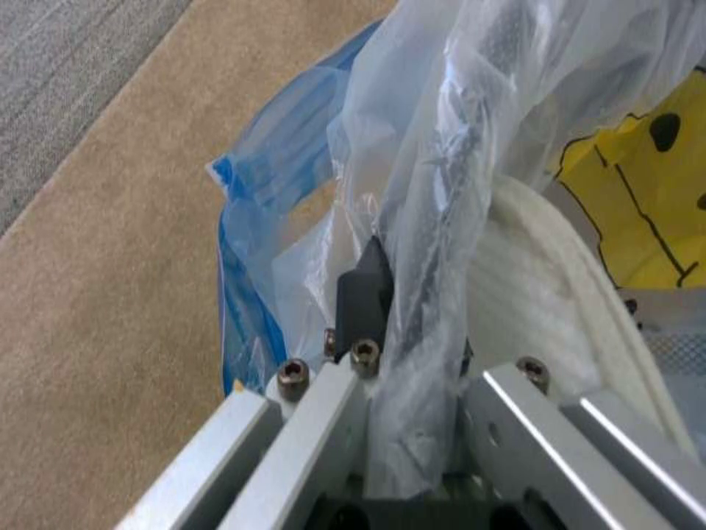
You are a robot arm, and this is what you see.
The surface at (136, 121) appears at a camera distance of 527 mm.
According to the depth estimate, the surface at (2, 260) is 437 mm from the camera.
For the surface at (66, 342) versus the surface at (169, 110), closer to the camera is the surface at (66, 342).
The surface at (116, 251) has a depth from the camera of 461 mm.
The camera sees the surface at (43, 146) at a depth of 498 mm.
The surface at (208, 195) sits 506 mm from the camera.
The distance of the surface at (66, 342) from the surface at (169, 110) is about 282 mm.
